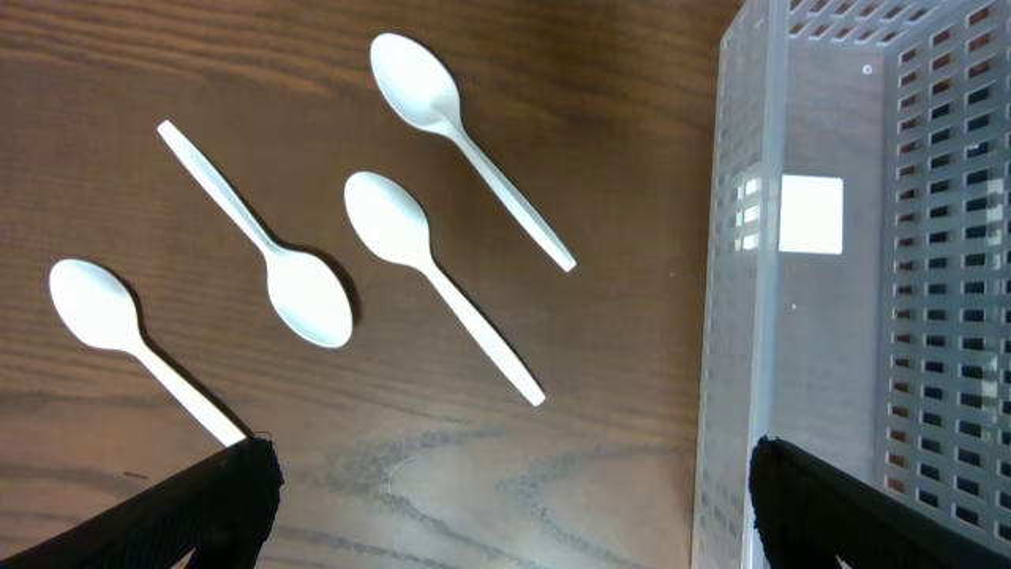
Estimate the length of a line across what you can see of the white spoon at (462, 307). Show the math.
Physical span ≈ 16.9 cm
Opposite edges: (350, 176), (543, 401)
Apparent span = √((543 - 350)² + (401 - 176)²) = 296 px
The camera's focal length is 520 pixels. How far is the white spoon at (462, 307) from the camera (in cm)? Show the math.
Distance = focal length × physical span / apparent span = 520 × 16.9 / 296 = 29.7 cm
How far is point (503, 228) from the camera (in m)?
0.297
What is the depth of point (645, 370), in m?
0.296
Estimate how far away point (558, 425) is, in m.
0.293
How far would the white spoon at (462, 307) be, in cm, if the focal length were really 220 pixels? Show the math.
Distance = focal length × physical span / apparent span = 220 × 16.9 / 296 = 12.6 cm
